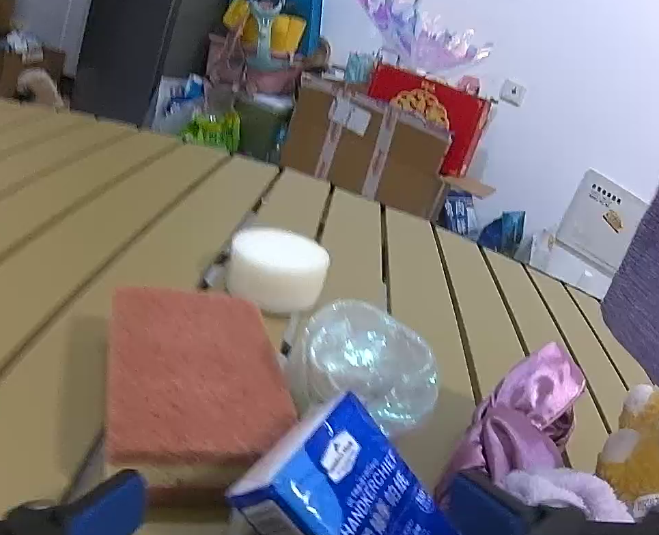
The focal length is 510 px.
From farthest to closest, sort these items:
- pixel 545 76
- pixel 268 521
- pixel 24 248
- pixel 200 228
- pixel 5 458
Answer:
1. pixel 545 76
2. pixel 200 228
3. pixel 24 248
4. pixel 5 458
5. pixel 268 521

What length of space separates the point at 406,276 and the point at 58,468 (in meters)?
0.319

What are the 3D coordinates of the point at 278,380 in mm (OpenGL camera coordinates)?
(-20, -45, -199)

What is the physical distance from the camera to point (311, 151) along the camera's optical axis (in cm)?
162.7

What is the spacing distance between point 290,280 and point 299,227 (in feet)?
0.470

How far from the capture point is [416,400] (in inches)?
7.61

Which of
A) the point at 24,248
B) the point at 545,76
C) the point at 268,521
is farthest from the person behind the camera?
the point at 545,76

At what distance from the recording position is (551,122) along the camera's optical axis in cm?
183.2

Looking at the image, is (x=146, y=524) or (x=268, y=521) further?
(x=146, y=524)

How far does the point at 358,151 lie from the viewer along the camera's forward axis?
61.03 inches

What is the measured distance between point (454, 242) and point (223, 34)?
5.870 feet

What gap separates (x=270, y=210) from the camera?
454 millimetres

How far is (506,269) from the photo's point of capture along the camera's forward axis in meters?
0.539

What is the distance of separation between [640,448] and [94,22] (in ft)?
8.004

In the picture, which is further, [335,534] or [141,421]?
[141,421]

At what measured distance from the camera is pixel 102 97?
6.645 feet

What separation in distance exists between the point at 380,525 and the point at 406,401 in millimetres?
63

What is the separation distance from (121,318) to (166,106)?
75.05 inches

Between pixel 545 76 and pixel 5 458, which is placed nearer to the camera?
pixel 5 458

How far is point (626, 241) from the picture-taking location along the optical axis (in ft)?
5.881

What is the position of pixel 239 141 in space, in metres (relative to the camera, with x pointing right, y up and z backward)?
(-0.363, 0.527, -2.047)

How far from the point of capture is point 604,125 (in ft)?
5.715

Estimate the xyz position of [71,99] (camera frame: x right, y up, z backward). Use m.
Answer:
(-1.200, 0.847, -2.129)
